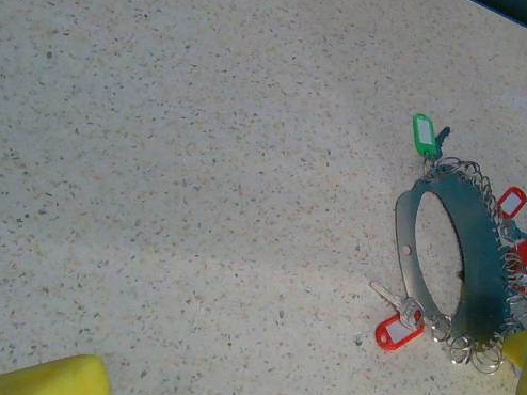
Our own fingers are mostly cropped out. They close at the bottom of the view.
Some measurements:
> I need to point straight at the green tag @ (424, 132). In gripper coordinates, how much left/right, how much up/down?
right by 10.8 cm and down by 3.1 cm
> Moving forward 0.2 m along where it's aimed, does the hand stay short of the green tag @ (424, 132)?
yes
